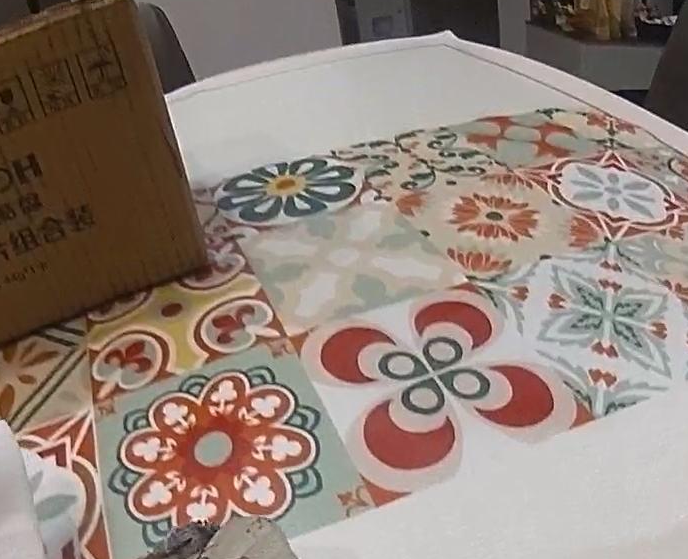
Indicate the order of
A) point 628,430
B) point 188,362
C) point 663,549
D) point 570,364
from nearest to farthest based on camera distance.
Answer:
point 663,549 → point 628,430 → point 570,364 → point 188,362

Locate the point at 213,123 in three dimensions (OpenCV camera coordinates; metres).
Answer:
(-0.112, -0.145, 0.539)

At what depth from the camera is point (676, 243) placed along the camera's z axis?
316mm

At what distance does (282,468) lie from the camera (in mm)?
211

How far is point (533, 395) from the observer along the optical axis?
9.03 inches

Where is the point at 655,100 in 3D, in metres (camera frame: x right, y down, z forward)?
(0.334, -0.214, 0.595)

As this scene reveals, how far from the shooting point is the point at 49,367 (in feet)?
0.909

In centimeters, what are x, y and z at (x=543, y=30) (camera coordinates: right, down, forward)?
(81.5, -106.5, 231.4)

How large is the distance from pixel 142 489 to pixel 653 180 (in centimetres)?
36.3

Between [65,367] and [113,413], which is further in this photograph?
[65,367]

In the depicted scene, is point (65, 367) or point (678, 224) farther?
point (678, 224)

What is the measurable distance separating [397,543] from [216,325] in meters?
0.143

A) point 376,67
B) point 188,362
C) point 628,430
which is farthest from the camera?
point 376,67

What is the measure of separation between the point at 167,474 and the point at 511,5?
2.821m

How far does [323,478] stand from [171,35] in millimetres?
635

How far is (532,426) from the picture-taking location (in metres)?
0.217

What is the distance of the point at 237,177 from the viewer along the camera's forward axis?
42.7 centimetres

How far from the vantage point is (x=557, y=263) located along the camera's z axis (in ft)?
0.989

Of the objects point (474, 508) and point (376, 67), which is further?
point (376, 67)

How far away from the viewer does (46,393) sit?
0.262 meters

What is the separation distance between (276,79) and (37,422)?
48.0 cm

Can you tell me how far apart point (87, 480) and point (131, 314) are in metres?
0.104

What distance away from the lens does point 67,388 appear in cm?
26.3
